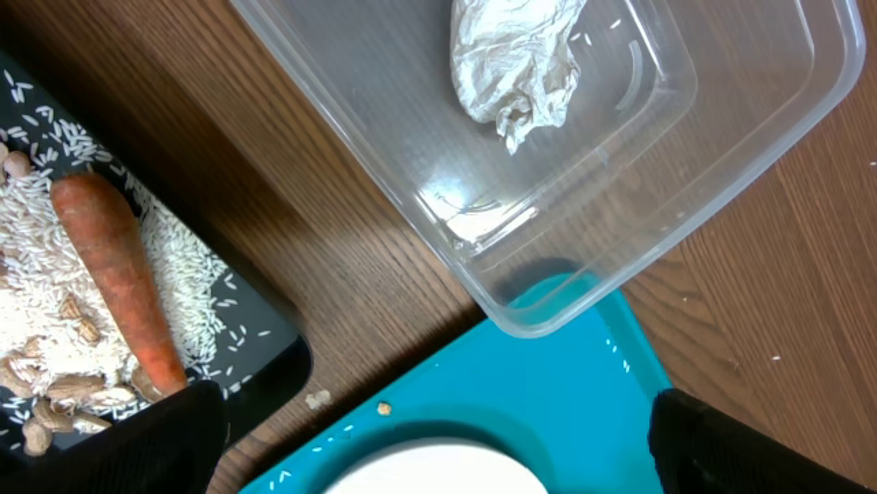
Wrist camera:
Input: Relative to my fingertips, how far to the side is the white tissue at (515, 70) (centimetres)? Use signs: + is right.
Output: +3.6
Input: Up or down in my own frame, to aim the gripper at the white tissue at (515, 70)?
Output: up
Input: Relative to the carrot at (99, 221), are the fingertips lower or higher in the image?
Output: Lower
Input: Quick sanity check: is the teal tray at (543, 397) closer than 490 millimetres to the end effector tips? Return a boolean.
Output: True
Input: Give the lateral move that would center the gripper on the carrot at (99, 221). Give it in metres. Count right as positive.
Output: -0.154
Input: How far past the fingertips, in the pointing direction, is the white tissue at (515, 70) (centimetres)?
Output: 15.7
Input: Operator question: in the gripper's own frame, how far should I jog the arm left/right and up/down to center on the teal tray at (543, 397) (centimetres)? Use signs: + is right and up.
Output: (+7.2, -15.8)
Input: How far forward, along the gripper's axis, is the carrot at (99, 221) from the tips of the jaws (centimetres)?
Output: 11.3
